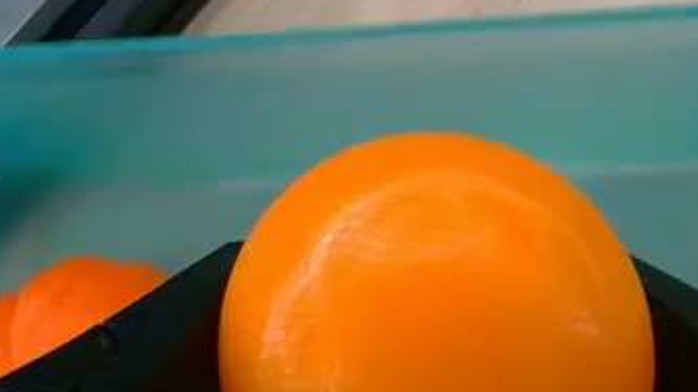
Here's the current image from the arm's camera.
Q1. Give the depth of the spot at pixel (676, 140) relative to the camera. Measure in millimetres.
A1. approximately 142 millimetres

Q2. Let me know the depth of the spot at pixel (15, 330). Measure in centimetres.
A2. approximately 11.8 centimetres

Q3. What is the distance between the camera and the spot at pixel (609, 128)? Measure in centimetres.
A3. approximately 14.2 centimetres

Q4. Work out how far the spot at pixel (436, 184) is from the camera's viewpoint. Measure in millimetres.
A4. approximately 68 millimetres

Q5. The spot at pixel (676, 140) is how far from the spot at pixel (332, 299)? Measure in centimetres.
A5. approximately 10.6 centimetres

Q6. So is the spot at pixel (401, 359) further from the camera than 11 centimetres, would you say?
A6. nope

